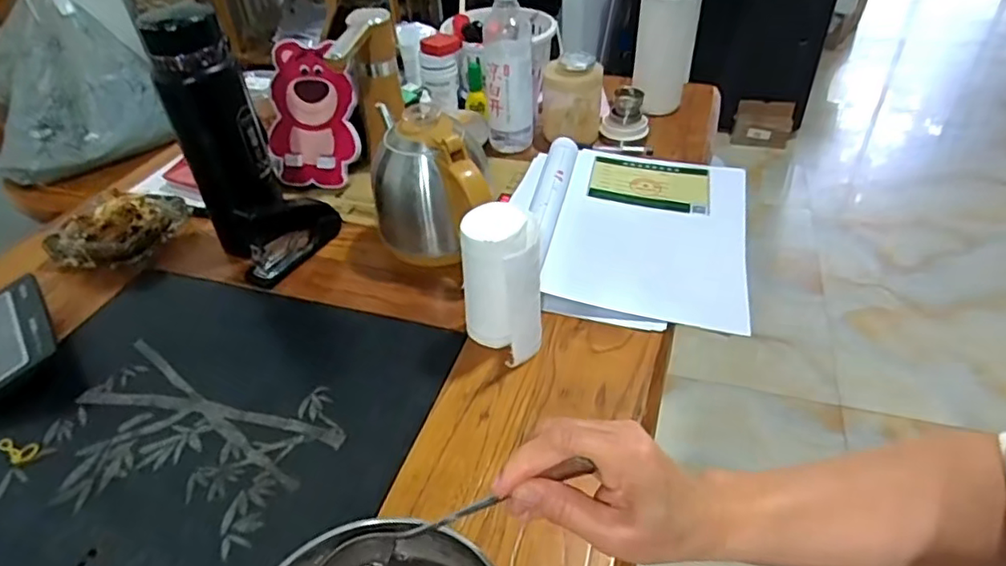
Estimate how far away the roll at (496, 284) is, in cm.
56.6
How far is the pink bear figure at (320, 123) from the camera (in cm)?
79.9
